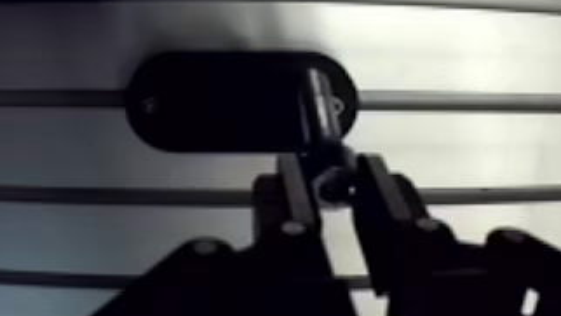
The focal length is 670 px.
The longest measurement of the black oval holder is around 4.1 inches.
In reality, the black oval holder is 1.8 inches wide.
The distance between the lens and the black oval holder is 11.5 inches.
